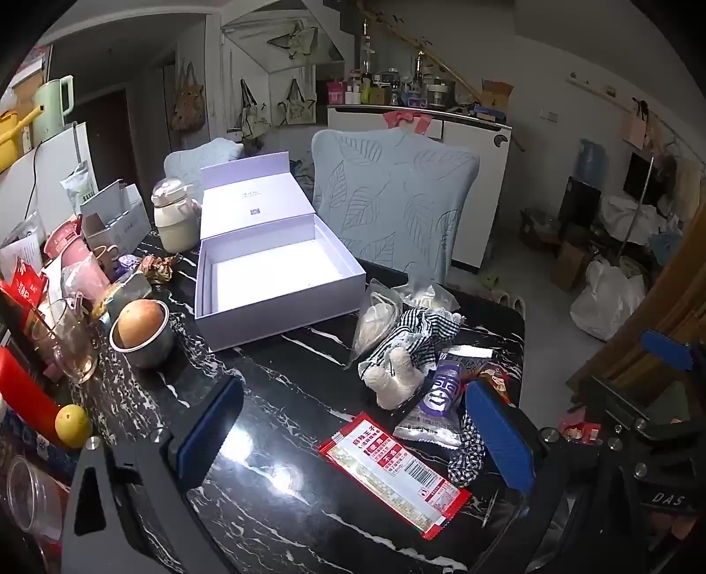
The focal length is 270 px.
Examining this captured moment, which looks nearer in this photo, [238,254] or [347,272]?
[347,272]

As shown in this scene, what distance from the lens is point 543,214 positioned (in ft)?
6.691

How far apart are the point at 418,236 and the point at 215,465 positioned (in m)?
0.614

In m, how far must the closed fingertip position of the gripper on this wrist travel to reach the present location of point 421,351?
0.145

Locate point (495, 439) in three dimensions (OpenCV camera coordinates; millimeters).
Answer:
(52, 51, 78)

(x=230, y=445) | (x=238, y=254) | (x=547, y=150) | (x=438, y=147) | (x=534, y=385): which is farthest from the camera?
(x=547, y=150)

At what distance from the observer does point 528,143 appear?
5.797 feet

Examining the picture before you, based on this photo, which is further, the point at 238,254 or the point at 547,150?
the point at 547,150

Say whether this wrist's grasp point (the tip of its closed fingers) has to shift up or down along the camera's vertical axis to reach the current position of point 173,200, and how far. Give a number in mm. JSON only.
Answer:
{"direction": "up", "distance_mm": 233}

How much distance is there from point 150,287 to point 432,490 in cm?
50.5

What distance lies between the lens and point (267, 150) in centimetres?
203.9

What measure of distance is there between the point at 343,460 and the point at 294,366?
125mm

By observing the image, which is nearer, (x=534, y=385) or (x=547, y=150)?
(x=534, y=385)

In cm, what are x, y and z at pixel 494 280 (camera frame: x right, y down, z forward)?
(93.8, -11.8, 160.8)

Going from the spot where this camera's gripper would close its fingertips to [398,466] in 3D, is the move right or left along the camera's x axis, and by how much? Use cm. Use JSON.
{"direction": "right", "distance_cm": 4.1}

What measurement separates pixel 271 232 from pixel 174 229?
0.716ft

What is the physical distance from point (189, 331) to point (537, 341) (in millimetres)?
1592

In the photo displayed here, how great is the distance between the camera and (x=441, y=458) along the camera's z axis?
216 millimetres

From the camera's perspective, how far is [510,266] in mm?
1810

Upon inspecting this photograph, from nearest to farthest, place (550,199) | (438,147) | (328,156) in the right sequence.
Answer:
(438,147) < (328,156) < (550,199)

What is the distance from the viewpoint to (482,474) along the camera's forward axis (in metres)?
0.197

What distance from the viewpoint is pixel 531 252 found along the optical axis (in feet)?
6.570

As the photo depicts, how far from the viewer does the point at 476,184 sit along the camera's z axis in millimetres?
1375

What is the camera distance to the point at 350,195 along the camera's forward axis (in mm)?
681

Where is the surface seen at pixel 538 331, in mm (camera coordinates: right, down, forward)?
(1092, 193, 1311)

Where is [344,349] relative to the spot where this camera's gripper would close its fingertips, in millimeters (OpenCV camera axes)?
(-8, 26, 193)

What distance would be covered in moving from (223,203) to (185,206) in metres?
0.084
